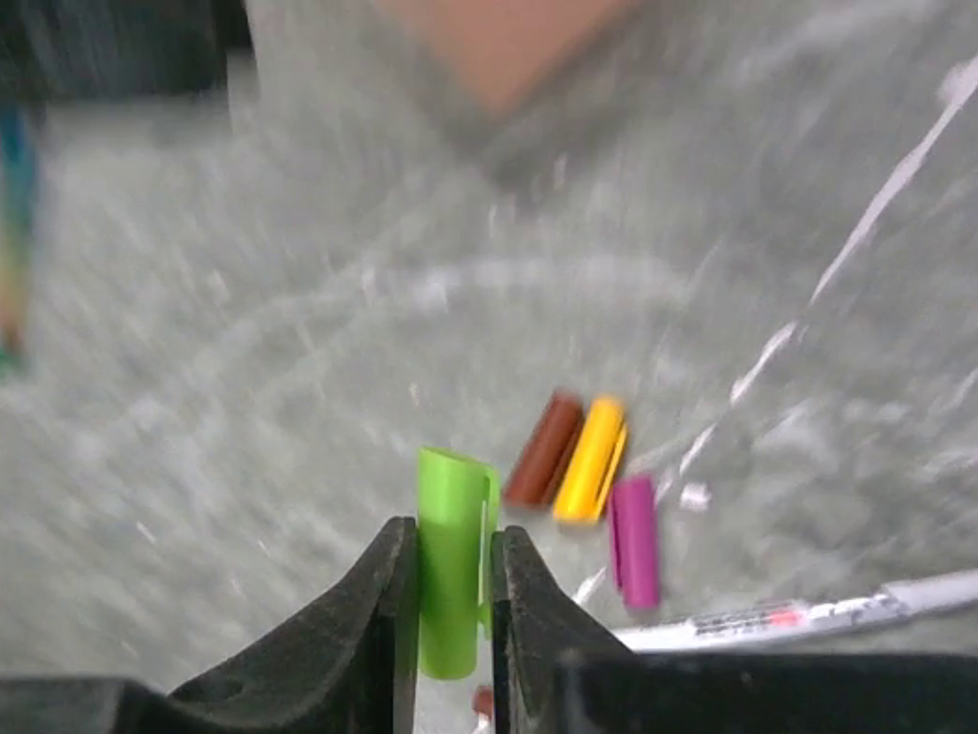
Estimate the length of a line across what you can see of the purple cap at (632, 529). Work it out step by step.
Actual size: about 4.1 cm
Edge pixels: (630, 478), (637, 608)
Size in pixels = sqrt((637 - 630)^2 + (608 - 478)^2) = 130 px
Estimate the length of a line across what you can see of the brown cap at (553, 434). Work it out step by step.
Actual size: about 4.1 cm
Edge pixels: (523, 506), (571, 393)
Size in pixels = sqrt((571 - 523)^2 + (506 - 393)^2) = 123 px
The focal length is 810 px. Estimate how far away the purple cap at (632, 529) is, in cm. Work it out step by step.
Distance = focal length * actual size / size in pixels = 810 * 4.1 / 130 = 25.5 cm
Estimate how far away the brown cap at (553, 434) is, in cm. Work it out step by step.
Distance = focal length * actual size / size in pixels = 810 * 4.1 / 123 = 27.0 cm
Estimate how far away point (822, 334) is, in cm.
26.1
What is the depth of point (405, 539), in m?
0.14
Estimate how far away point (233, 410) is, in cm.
31.7
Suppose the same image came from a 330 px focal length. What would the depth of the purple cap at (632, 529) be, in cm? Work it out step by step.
Distance = focal length * actual size / size in pixels = 330 * 4.1 / 130 = 10.4 cm
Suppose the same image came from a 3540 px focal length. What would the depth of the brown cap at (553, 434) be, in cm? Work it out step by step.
Distance = focal length * actual size / size in pixels = 3540 * 4.1 / 123 = 118.0 cm
